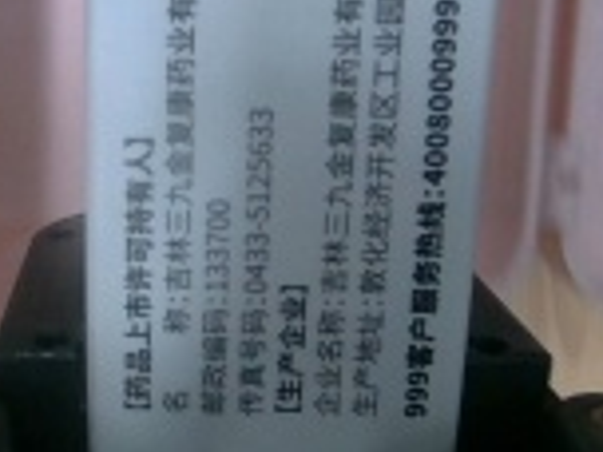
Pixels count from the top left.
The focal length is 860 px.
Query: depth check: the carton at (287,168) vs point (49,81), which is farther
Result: point (49,81)
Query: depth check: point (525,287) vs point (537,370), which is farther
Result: point (525,287)
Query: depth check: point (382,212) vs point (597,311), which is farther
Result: point (597,311)
